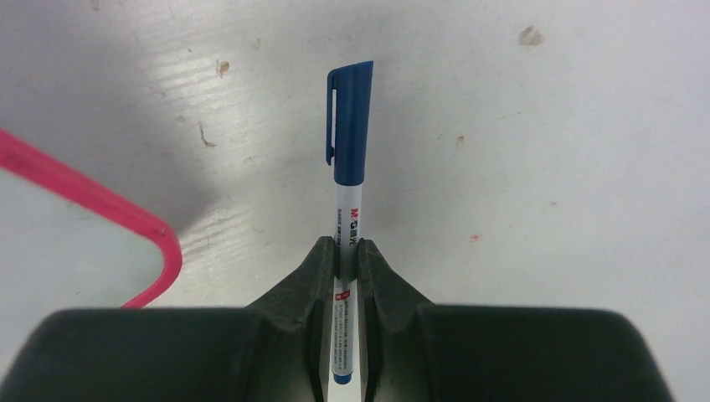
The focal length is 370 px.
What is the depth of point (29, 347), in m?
0.031
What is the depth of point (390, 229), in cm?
17.7
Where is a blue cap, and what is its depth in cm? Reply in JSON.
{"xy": [351, 77], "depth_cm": 11.2}
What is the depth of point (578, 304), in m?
0.222
